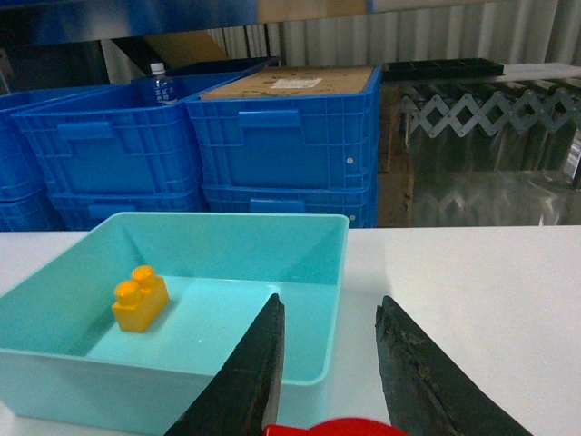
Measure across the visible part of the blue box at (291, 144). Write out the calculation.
Actual size ≈ 15.4 cm
Opposite edges: (284, 97), (298, 188)
Apparent size = √((298 - 284)² + (188 - 97)²) = 92 px
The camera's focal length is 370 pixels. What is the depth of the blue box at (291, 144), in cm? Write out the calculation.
Distance from the camera = focal length · actual size / apparent size = 370 · 15.4 / 92 = 61.9 cm
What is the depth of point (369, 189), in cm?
65.4
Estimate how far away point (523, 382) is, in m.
0.329
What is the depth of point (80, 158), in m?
0.657
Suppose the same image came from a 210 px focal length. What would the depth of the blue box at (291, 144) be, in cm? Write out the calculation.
Distance from the camera = focal length · actual size / apparent size = 210 · 15.4 / 92 = 35.2 cm
